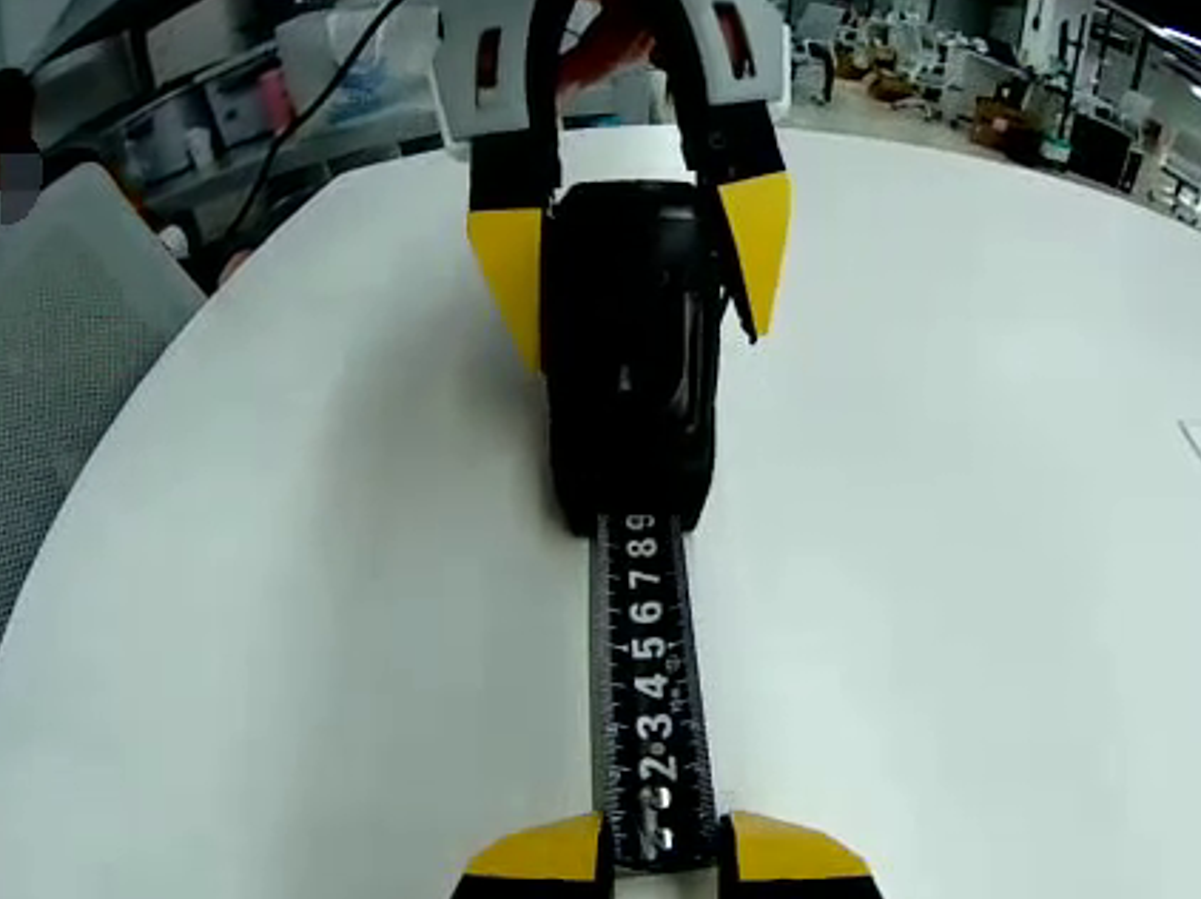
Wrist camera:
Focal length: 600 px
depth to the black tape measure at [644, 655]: 13.6 cm.
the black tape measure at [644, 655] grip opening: 2.3 cm.
